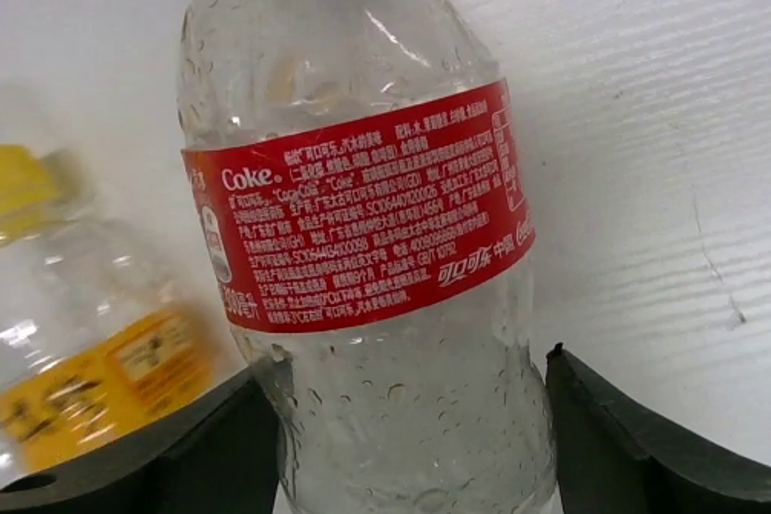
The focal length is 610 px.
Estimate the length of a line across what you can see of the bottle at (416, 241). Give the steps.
Physical size ~ 5.6 cm
Edge pixels: (219, 278), (529, 221)
Size in the image = sqrt((529 - 219)**2 + (278 - 221)**2) = 315 px
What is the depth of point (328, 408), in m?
0.112
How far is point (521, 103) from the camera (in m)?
0.160
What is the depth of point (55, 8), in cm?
16.8
